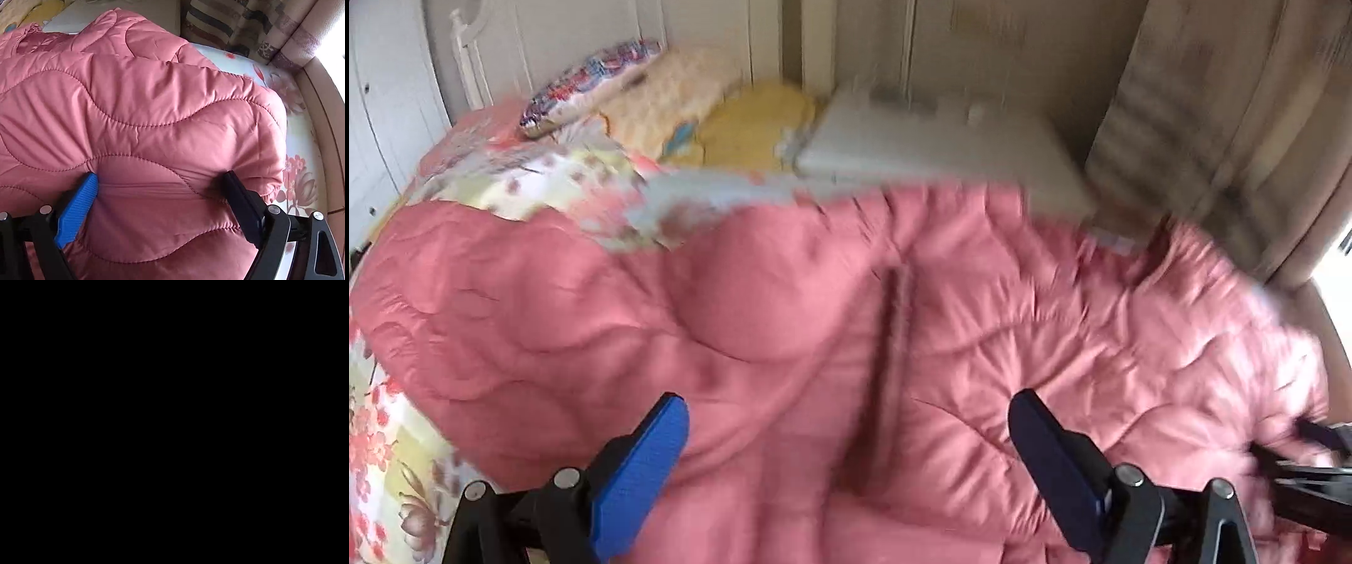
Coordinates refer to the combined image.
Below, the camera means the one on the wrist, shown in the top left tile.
(1) How far away does pixel column 165, row 72 sit from the point where this was shot? Answer in a sentence.
Solution: The depth is 4.5 inches.
(2) Tell me if the coat @ column 132, row 101 is beyond 7 inches from the camera.
Solution: No.
(3) Which is closest to the camera between pixel column 149, row 185 and the floral bed sheet @ column 297, row 140? Answer in a sentence.
Solution: Pixel column 149, row 185 is closer to the camera.
(4) distance pixel column 61, row 117 and the floral bed sheet @ column 297, row 140
Answer in a sentence.
Solution: The distance is about 9.6 inches.
